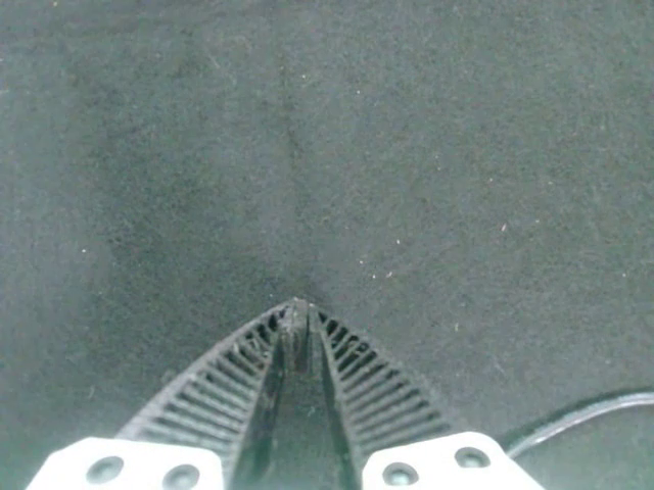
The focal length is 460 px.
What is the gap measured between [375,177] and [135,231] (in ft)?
0.272

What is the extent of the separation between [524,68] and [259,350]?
12.4 centimetres

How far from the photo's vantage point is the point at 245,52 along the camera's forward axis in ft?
0.540

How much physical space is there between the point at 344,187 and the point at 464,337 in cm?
6.2

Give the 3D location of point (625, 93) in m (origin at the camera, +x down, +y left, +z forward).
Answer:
(-0.049, -0.093, 0.149)

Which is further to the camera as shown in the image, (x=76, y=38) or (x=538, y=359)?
(x=76, y=38)

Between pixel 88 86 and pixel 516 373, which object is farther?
pixel 88 86

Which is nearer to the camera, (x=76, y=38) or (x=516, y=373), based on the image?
(x=516, y=373)

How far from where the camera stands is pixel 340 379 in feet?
0.319

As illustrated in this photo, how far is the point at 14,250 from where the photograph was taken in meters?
0.162

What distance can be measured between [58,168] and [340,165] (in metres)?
0.101

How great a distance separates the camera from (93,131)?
0.545 feet

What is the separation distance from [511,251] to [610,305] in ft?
0.109

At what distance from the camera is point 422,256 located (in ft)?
0.488

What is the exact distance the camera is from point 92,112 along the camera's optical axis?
0.549 feet

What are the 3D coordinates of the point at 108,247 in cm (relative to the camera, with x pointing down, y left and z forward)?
(0.1, 7.7, 15.6)

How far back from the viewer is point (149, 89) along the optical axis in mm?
167

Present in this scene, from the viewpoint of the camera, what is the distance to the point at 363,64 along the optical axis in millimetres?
159

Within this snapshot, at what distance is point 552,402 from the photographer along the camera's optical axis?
13.5 cm

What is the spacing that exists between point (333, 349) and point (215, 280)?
0.059m

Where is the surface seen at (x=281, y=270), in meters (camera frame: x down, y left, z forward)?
(0.008, 0.018, 0.149)
